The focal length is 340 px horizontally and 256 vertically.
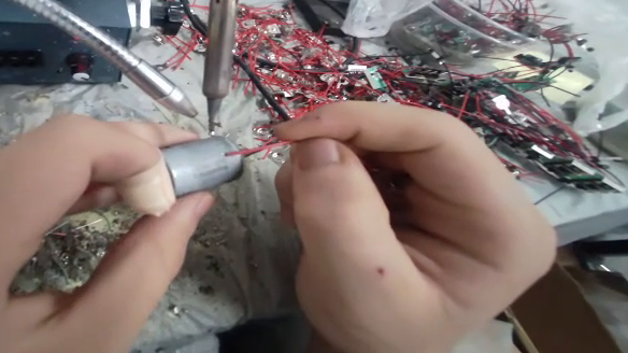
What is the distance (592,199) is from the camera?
1.239ft

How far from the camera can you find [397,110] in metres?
0.112

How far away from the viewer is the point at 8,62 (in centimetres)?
12.7

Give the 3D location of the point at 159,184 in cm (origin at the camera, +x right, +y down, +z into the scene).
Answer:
(-4.1, 0.5, 9.3)

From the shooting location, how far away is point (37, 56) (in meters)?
0.130

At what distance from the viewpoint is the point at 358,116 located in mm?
109

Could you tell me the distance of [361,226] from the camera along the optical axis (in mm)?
106

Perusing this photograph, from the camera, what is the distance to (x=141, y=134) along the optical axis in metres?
0.105

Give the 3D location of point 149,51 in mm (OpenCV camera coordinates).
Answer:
(-113, -114, 210)

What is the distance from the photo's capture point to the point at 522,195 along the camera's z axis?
4.86 inches

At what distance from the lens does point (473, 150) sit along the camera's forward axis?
0.115 meters

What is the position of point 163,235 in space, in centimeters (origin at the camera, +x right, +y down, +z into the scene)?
(-4.3, 2.4, 10.2)
